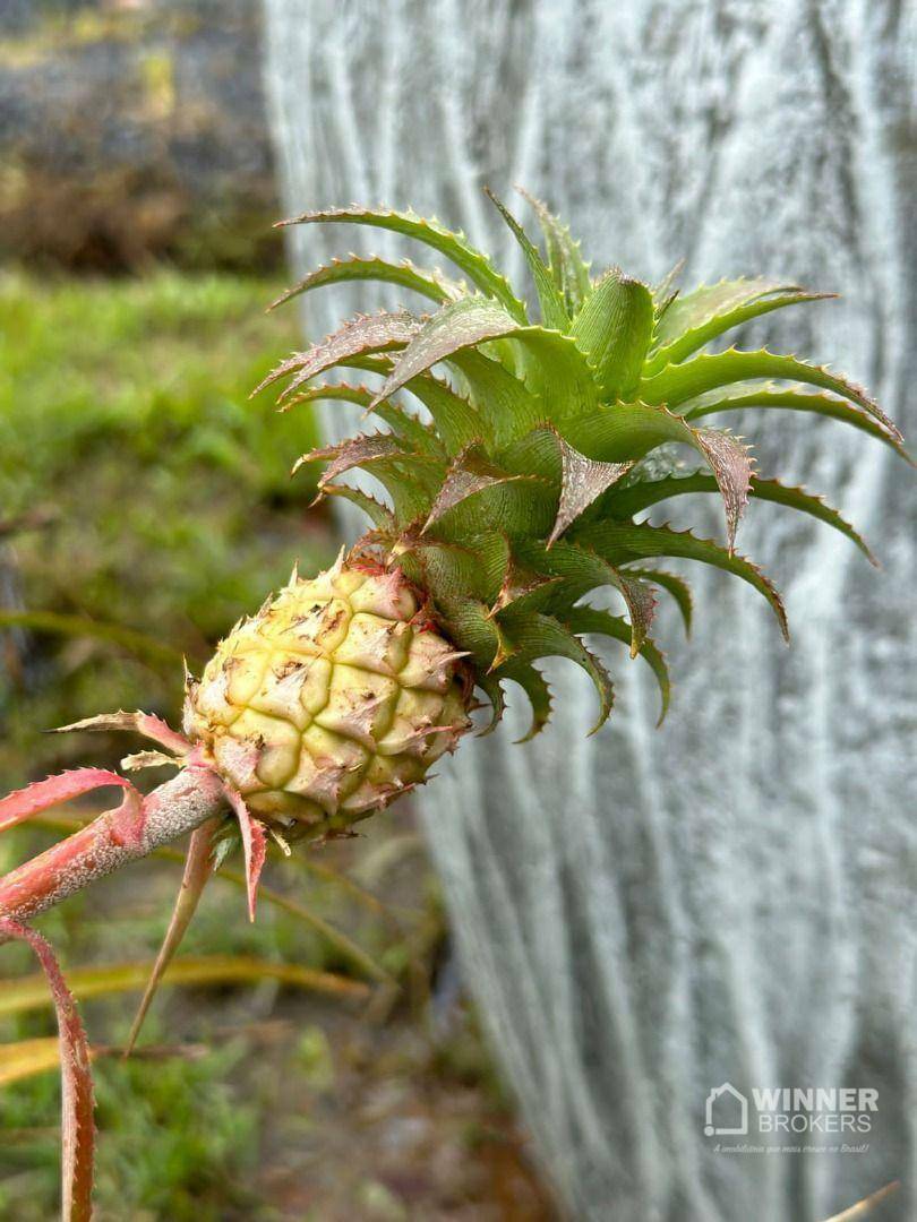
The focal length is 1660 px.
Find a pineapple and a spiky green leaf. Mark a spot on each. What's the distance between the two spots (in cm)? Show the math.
Pineapple: pixel (493, 507), depth ≈ 40.2 cm
Spiky green leaf: pixel (757, 489), depth ≈ 39.2 cm
Offset across the image ≈ 6.2 cm
Depth offset = 40.2 − 39.2 = 1.0 cm
Total distance = √(offset across the image² + depth offset²) = √(6.2² + 1.0²) = 6.3 cm
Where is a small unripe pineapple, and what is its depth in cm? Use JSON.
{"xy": [330, 699], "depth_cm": 37.9}
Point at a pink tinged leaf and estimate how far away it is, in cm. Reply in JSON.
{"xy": [179, 917], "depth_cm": 37.2}
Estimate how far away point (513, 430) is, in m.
0.401
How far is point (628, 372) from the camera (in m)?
0.396
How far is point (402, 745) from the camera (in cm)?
38.0
